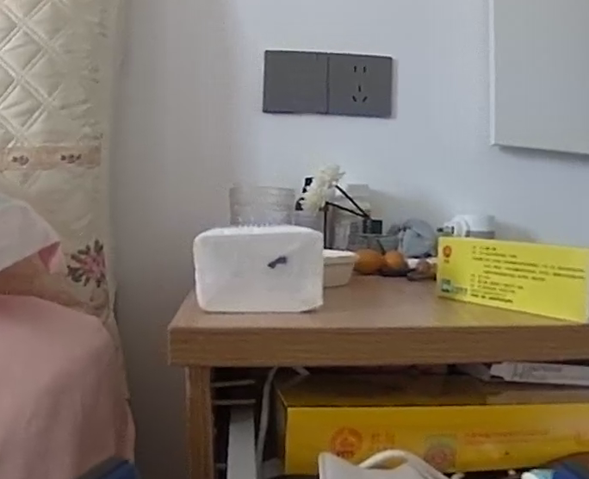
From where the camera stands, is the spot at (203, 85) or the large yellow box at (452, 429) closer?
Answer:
large yellow box at (452, 429)
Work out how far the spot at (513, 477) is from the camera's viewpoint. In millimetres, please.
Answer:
411
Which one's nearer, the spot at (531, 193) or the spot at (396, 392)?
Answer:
spot at (396, 392)
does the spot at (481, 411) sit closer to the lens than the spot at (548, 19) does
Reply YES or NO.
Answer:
YES.
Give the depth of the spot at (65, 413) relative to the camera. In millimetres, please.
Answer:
454
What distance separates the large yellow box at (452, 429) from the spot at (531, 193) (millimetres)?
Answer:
539
